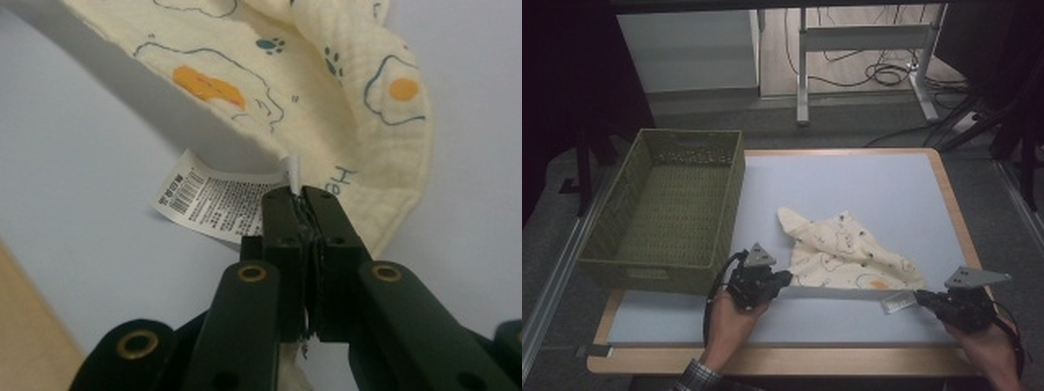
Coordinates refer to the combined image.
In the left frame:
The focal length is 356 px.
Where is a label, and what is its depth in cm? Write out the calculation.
Pixel: (217, 199)
Edge pixels: (209, 234), (226, 173)
Span in the image = √((226 − 209)² + (234 − 173)²) = 63 px
Real span ≈ 2.8 cm
Depth = focal length × real span / span in the image = 356 × 2.8 / 63 = 15.8 cm
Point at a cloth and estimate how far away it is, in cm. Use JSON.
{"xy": [345, 83], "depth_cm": 15.2}
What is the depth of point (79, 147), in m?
0.175
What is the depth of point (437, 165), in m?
0.154
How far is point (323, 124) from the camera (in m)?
0.159
